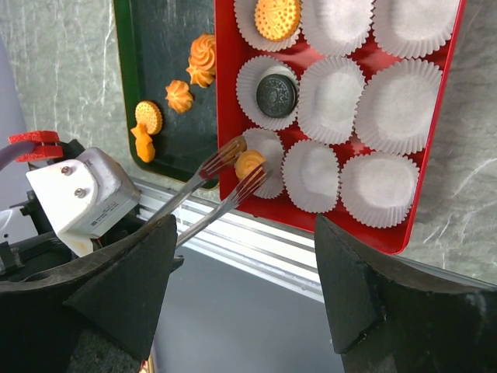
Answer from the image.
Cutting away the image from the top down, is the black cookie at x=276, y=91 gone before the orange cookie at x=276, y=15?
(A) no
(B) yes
A
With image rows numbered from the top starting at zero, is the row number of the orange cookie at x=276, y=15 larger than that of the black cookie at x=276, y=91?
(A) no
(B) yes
A
